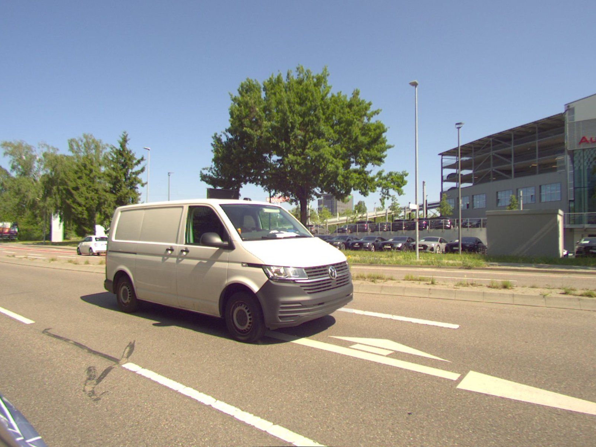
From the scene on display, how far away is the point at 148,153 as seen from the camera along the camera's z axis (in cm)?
3803

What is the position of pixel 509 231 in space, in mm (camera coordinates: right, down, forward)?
(12476, 447, 21984)

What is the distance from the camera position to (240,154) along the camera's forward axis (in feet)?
81.3

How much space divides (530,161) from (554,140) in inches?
199

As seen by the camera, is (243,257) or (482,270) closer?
(243,257)

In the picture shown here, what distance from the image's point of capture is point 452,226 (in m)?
39.4

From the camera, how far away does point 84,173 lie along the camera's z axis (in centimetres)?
4934

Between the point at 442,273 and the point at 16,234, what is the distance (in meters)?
88.3

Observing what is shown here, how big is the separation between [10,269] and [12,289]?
7.35 metres

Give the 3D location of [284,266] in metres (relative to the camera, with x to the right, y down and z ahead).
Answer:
(-0.22, 0.66, 5.98)

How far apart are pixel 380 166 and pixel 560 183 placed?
53.0 m

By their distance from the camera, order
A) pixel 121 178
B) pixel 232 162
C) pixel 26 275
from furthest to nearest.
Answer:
1. pixel 121 178
2. pixel 232 162
3. pixel 26 275

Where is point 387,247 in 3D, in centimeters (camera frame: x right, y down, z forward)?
(660, 171, 2743)

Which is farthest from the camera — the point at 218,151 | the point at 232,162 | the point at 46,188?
the point at 46,188

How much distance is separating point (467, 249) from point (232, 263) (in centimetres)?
2216

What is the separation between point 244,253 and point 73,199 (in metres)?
52.6

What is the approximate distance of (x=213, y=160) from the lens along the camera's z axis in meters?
28.0

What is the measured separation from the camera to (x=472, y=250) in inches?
937

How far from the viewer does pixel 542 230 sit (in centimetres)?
2092

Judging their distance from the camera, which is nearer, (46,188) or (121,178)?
(121,178)

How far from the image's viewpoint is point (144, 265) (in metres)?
6.08

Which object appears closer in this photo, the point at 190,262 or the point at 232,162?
the point at 190,262

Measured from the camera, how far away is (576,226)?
31.6m
